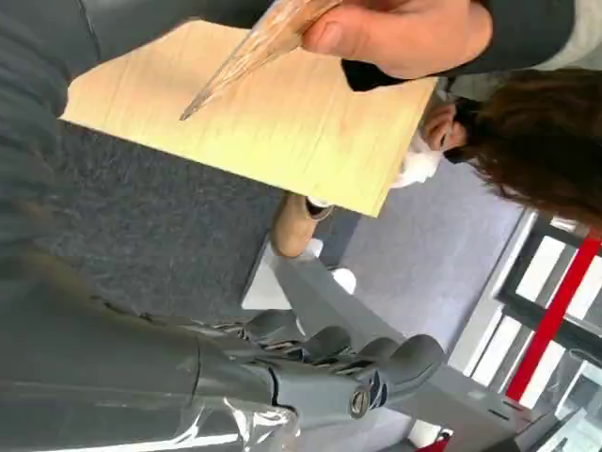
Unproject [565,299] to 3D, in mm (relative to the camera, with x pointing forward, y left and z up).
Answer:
(1143, -774, -216)

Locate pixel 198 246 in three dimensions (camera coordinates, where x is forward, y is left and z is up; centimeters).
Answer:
(148.9, 36.7, -7.3)

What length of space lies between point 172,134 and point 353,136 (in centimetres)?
23.2

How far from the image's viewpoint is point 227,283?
5.300ft

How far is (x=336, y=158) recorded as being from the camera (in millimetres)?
512

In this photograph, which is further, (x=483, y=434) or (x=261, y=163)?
(x=483, y=434)

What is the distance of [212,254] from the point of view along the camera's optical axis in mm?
1532

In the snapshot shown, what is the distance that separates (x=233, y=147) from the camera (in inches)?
16.47

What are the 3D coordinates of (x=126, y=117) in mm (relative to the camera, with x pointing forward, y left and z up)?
(346, 145, 91)

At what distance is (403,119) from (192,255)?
1.088m

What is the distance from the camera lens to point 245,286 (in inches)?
65.94

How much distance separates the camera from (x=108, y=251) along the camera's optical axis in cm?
128.3

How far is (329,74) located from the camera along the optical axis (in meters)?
0.455

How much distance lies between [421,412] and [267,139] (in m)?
0.844

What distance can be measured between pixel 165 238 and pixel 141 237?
0.078 m

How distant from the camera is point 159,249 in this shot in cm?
139.2

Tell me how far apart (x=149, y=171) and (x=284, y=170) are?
958 millimetres

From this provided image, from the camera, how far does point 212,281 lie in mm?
1563

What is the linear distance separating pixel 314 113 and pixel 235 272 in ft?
4.045
